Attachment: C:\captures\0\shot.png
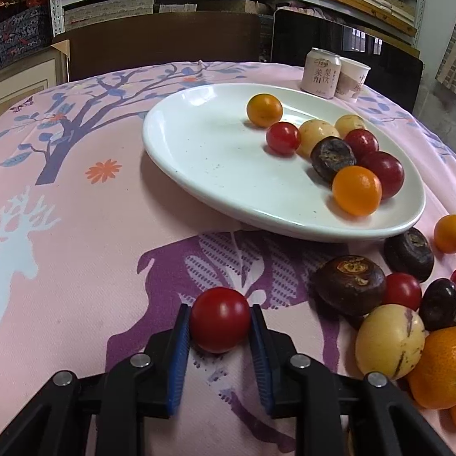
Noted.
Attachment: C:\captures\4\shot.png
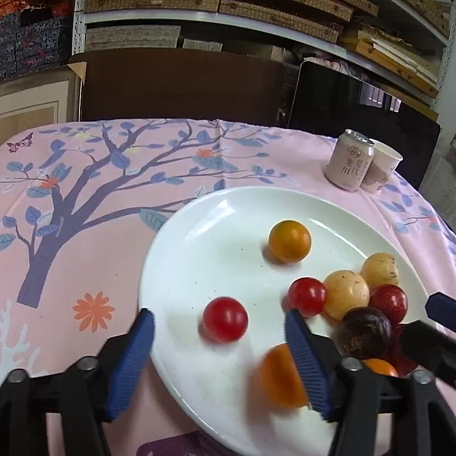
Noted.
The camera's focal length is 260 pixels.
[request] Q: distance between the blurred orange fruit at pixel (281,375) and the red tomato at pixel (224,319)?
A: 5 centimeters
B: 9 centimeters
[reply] A
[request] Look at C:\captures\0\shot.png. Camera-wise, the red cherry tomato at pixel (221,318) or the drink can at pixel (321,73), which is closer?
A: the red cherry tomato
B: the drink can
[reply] A
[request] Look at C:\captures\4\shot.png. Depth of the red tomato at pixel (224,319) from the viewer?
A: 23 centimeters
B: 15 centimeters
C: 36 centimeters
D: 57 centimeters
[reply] B
